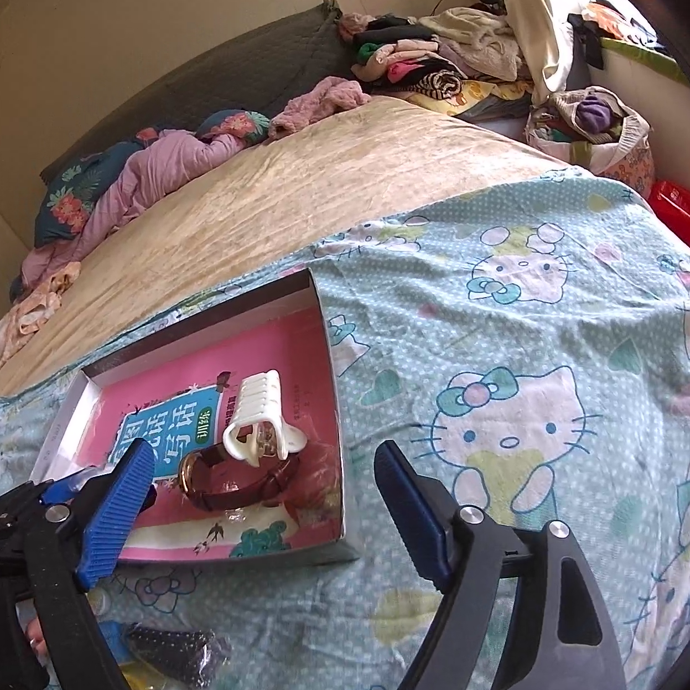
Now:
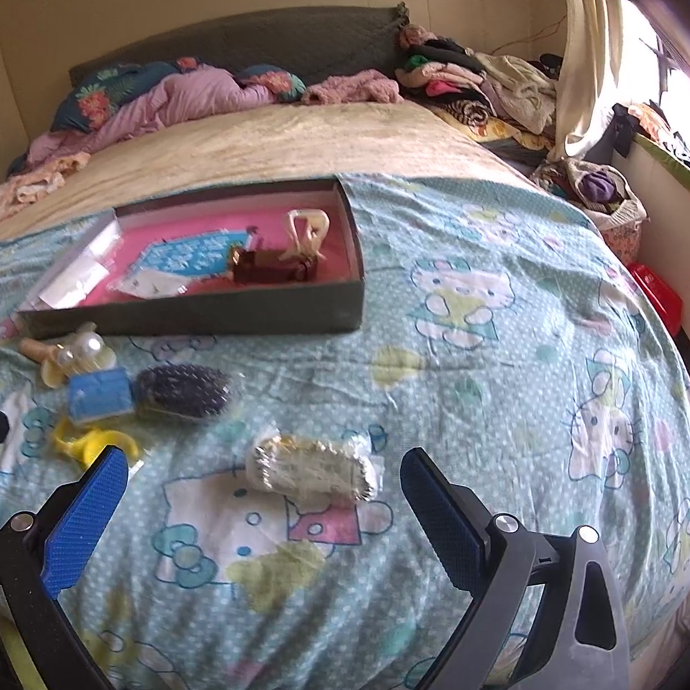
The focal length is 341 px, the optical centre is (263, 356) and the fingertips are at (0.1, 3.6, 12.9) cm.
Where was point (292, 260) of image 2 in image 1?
[259, 472]
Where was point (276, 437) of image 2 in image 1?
out of view
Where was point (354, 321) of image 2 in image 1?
[349, 556]
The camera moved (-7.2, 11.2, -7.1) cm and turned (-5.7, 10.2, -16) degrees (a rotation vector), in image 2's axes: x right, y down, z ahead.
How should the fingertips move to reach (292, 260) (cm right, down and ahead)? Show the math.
Same point in image 1: (259, 472)
Lens distortion: small
Corrected for the turn = (259, 472) rotated by (5.7, -10.2, 16) degrees = (172, 424)
Shift in y = 424 - 260 = 164 px
Pixels from centre = 424 - 356 = 68 px
Depth = (focal length × move down - pixels from centre × move ahead) / shift = (341 × 11.2 - 68 × (-7.1)) / 164 = (3819.2 - (-482.8)) / 164 = 4302 / 164 = 26.2 cm
Right of the camera ≈ 2.3 cm
Down from the camera ≈ -7.6 cm
From the fingertips = (right, down, depth) - fingertips = (2.3, -7.6, 26.2) - (0.1, 3.6, 12.9) = (2.2, -11.2, 13.3) cm
Between the fingers? no
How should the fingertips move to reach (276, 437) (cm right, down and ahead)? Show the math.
Same point in image 1: out of view, so can't triangulate
Depth by eye ≈ 17.6 cm
Right of the camera = (x - centre x) × depth / focal length = (276 - 263) × 17.6 / 341 = 0.7 cm
Down from the camera = (y - centre y) × depth / focal length = (437 - 356) × 17.6 / 341 = 4.2 cm
From the fingertips = (right, down, depth) - fingertips = (0.7, 4.2, 17.6) - (0.1, 3.6, 12.9) = (0.6, 0.6, 4.7) cm
Between the fingers? no
